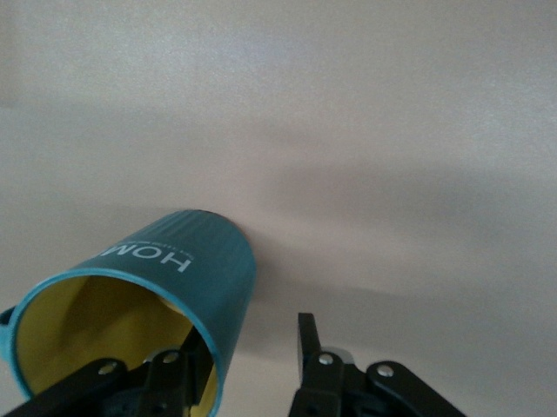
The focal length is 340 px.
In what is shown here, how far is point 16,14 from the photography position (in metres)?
0.184

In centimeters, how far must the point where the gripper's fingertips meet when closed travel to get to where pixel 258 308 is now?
5.2

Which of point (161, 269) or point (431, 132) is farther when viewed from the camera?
point (431, 132)

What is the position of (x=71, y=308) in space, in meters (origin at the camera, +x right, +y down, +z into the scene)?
(-0.093, 0.044, 0.148)

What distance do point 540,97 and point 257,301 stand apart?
19.3cm

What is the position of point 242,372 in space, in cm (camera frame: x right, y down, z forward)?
(-2.6, 11.1, 22.9)

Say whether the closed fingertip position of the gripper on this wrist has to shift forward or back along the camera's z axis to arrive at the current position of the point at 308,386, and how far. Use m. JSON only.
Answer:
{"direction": "back", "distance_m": 0.065}

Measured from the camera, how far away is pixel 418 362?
0.215 metres

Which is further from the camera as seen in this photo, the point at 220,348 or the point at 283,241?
the point at 283,241

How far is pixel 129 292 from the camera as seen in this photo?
0.195 m

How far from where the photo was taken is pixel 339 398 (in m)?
0.091

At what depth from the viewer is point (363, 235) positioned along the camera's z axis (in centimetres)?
19.7

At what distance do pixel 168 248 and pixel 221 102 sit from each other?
0.089 m

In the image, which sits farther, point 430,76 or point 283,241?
point 283,241

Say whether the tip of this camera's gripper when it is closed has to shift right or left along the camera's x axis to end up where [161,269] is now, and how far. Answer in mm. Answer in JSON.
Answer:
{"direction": "left", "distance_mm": 33}

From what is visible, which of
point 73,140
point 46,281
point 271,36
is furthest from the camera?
point 73,140

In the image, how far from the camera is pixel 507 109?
0.172 metres

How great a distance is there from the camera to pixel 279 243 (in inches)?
7.99

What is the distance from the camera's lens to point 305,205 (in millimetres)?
195

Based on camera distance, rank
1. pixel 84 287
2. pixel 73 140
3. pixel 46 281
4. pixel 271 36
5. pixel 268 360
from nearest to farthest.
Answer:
pixel 46 281
pixel 84 287
pixel 271 36
pixel 73 140
pixel 268 360

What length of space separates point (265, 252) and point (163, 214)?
6.6 centimetres

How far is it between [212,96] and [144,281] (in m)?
0.113

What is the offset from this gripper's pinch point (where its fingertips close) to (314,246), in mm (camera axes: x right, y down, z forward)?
(31, -38, 37)

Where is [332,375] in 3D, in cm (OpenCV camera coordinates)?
(1.7, 5.3, 10.7)

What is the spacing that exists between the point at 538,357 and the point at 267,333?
168mm

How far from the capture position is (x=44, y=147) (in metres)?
0.202

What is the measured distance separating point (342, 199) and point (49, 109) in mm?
179
